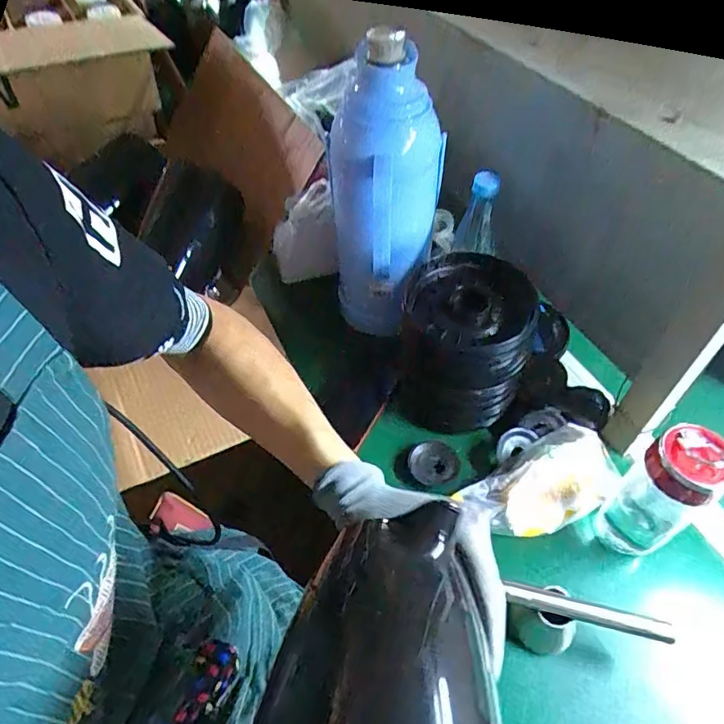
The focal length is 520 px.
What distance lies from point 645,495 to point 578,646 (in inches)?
6.55

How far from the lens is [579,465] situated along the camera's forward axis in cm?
58.5

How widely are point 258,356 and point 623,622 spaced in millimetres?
408

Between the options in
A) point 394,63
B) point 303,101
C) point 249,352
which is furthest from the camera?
point 303,101

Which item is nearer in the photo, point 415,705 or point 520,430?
point 415,705

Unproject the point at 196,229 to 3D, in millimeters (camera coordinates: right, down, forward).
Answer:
(-265, -212, 836)

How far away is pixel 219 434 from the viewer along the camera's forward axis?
640 millimetres

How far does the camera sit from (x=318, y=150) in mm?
635

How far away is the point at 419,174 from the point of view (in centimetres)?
54.5

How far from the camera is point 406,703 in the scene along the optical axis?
11.34 inches

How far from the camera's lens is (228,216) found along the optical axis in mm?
787

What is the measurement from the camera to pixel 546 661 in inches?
19.95

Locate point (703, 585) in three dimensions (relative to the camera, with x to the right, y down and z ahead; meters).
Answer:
(0.361, 0.236, 0.551)

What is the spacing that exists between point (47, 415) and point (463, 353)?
43.8cm

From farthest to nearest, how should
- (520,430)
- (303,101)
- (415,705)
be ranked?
1. (303,101)
2. (520,430)
3. (415,705)

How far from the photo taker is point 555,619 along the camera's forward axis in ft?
1.587

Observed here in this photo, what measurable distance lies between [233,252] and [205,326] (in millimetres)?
428

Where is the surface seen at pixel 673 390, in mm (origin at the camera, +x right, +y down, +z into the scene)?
(334, 31, 561)

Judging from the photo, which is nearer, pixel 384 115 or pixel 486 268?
pixel 384 115

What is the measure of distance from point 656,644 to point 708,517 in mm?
149

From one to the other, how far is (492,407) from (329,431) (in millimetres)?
313

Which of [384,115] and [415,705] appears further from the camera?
[384,115]

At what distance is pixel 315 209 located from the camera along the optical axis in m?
0.683
